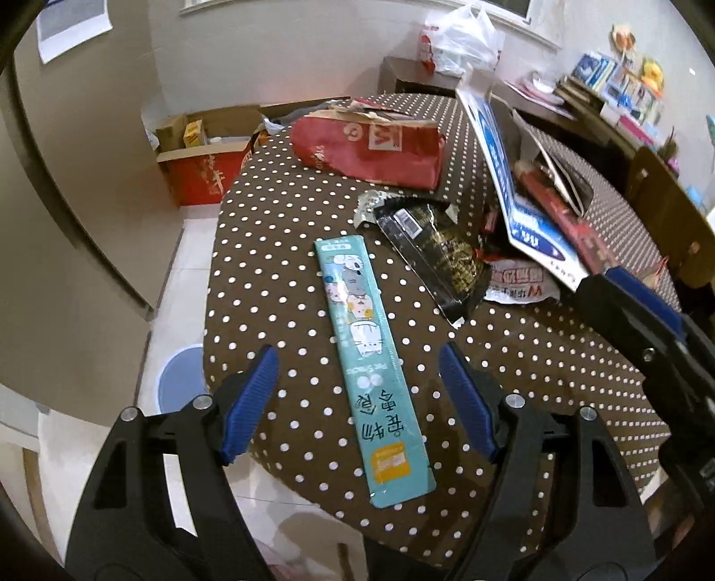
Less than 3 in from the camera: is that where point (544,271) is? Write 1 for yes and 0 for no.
0
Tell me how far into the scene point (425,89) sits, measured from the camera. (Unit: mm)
623 mm
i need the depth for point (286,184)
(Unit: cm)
20.6 cm
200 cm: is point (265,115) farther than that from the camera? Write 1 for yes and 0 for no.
0
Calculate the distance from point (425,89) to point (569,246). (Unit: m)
0.671 m
